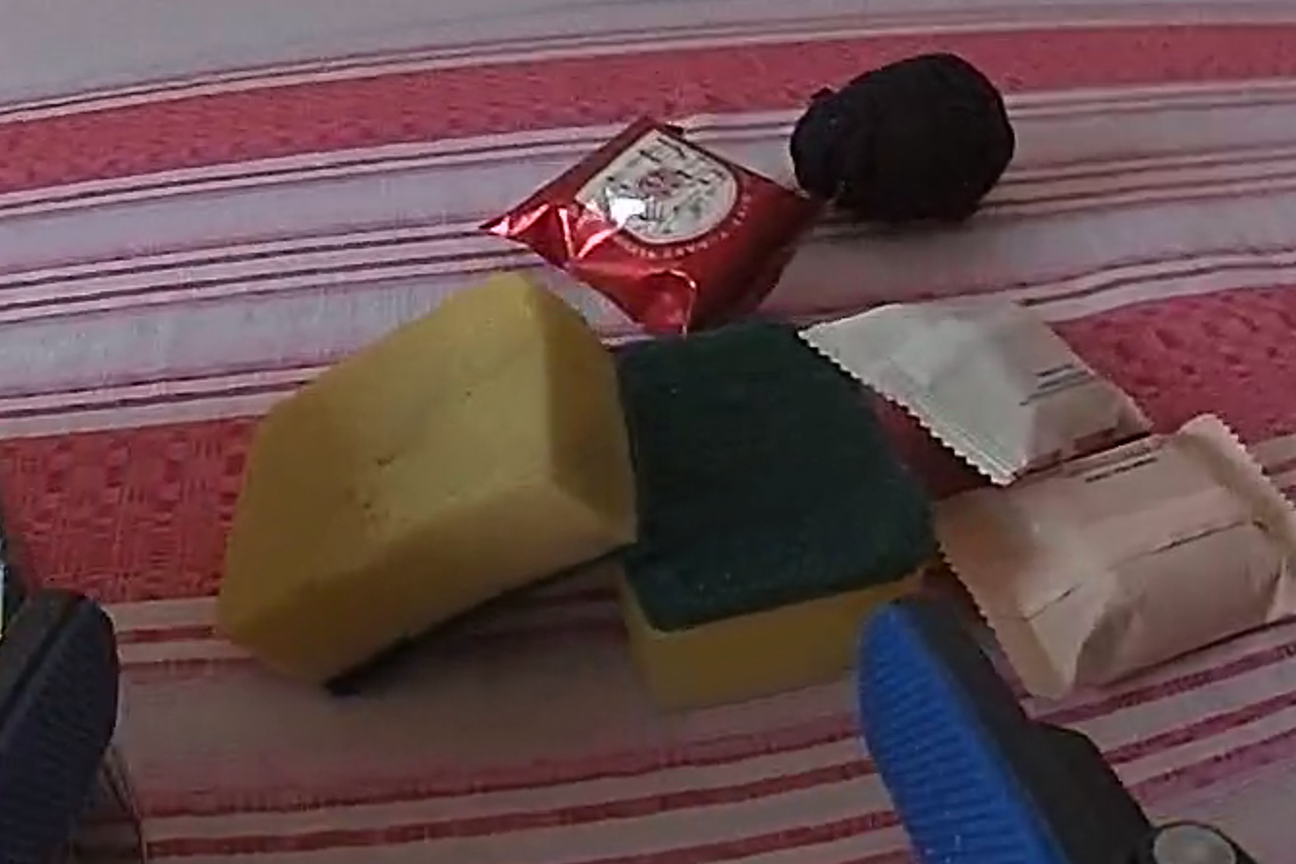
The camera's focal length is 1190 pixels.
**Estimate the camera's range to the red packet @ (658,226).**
256 mm

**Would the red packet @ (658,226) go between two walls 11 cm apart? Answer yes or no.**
yes

